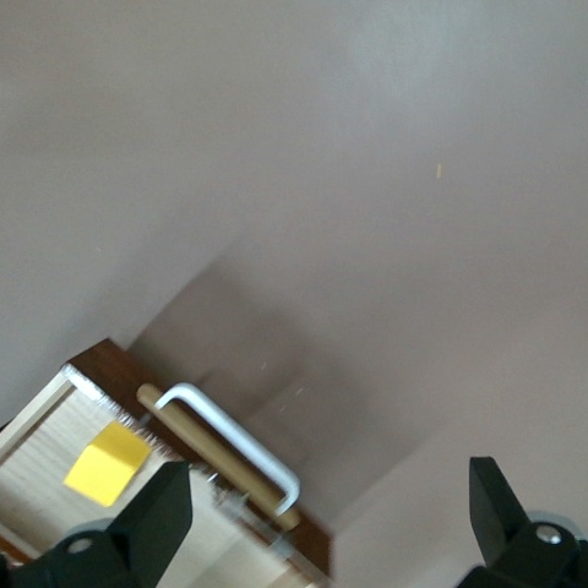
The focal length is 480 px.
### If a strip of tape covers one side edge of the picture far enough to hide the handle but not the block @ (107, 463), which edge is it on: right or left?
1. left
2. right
2.

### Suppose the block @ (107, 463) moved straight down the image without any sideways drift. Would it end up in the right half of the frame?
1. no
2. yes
1.

